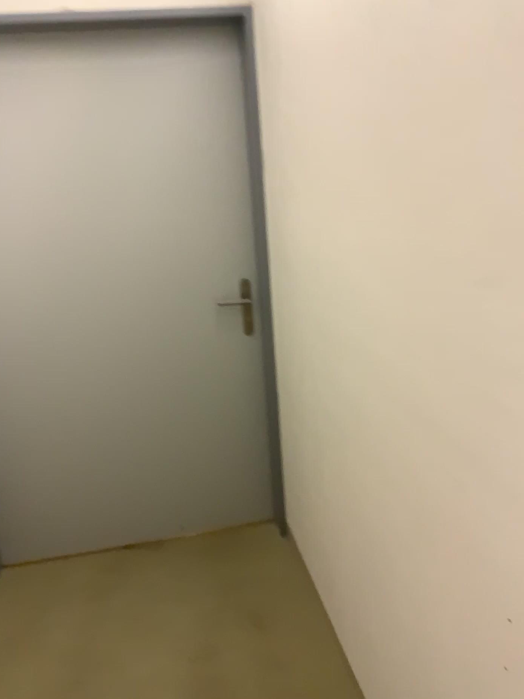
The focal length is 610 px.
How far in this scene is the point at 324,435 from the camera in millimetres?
1793

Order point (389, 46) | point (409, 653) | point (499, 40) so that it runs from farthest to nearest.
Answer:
point (409, 653) → point (389, 46) → point (499, 40)

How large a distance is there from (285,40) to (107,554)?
2040mm

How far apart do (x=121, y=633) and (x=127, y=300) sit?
46.5 inches

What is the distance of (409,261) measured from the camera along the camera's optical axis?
1.08m

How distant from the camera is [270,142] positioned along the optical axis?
1.99 metres

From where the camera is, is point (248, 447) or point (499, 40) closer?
point (499, 40)

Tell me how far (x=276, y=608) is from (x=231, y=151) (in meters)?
1.66

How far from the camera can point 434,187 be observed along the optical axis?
948 mm

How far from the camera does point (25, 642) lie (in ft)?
6.83

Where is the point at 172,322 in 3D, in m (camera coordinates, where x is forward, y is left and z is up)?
(2.36, 0.35, 0.10)

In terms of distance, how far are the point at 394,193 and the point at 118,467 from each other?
1790 millimetres

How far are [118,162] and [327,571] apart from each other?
5.17ft

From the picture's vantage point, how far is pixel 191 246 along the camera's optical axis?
7.56ft

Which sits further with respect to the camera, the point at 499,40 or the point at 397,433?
the point at 397,433

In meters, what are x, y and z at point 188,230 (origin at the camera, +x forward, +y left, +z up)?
(2.28, 0.28, 0.45)

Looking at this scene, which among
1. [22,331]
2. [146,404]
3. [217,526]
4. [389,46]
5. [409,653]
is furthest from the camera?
[217,526]

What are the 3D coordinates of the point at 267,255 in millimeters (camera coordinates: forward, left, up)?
(2198, -22, 342)

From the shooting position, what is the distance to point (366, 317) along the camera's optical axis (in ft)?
4.34

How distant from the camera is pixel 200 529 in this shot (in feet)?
8.59

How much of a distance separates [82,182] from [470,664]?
1880 mm

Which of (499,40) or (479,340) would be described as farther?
(479,340)

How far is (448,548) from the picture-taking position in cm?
106
